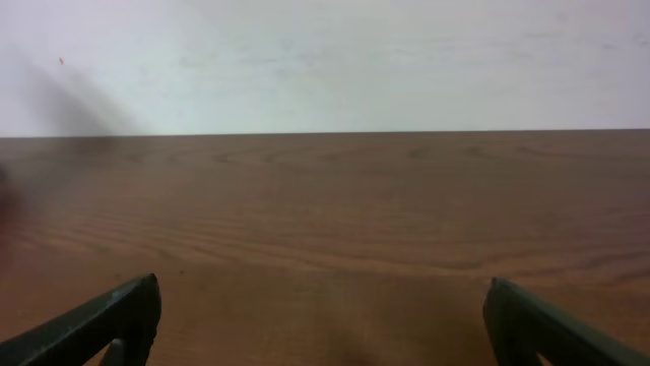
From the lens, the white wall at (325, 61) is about 56.2 cm away.
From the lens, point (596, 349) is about 5.9 cm away.
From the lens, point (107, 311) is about 7.2 cm away.
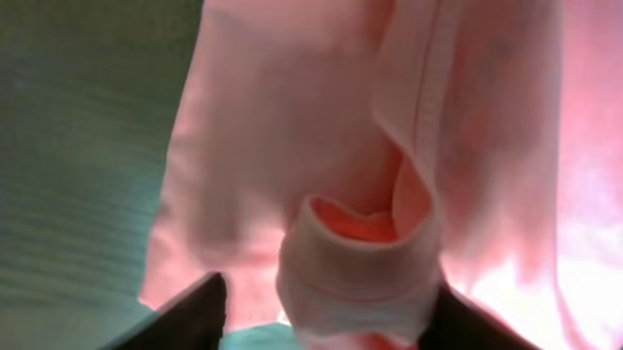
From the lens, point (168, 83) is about 12.5 cm away.
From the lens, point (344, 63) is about 12.0 cm away.
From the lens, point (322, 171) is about 13.0 cm away.
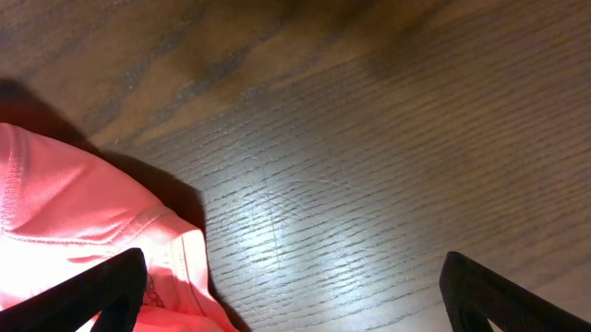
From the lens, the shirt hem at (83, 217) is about 13.8 cm away.
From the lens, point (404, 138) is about 15.1 cm away.
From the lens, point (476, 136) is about 15.0 cm away.
